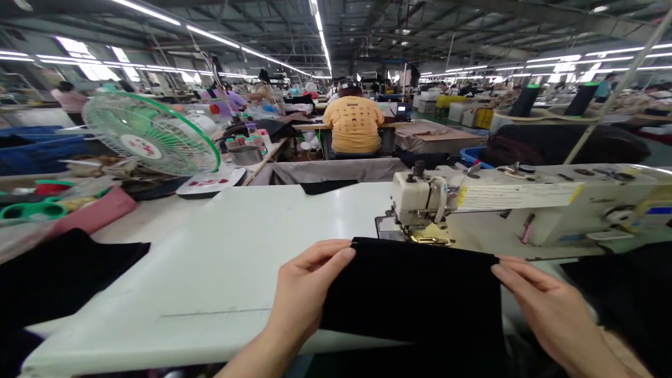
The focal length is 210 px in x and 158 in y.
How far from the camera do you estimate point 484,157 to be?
3.703 feet

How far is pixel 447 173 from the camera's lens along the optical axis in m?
0.347

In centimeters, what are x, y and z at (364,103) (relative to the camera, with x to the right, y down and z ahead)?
(21.2, -84.6, 144.7)

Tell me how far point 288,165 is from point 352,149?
662 millimetres

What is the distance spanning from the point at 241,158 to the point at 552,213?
121.6cm

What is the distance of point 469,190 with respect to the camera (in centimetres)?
30.7

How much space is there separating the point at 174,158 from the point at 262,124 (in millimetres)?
835

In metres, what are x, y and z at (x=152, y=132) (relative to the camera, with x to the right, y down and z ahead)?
(-0.483, -0.205, 0.624)

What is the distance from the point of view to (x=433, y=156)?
1.083 metres

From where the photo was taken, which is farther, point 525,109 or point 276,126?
point 276,126

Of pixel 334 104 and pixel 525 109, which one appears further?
pixel 334 104

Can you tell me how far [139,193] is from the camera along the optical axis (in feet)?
2.857

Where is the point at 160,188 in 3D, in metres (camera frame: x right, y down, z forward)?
(-0.630, -0.007, 0.878)

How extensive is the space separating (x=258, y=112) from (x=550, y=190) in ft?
8.728

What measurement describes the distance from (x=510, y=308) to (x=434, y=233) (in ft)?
0.766

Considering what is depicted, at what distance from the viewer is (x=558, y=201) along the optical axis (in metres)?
0.308

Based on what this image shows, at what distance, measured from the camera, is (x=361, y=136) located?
1500 millimetres

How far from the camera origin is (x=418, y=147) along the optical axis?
56.10 inches

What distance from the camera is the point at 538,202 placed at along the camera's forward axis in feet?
1.022

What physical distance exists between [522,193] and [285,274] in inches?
15.24
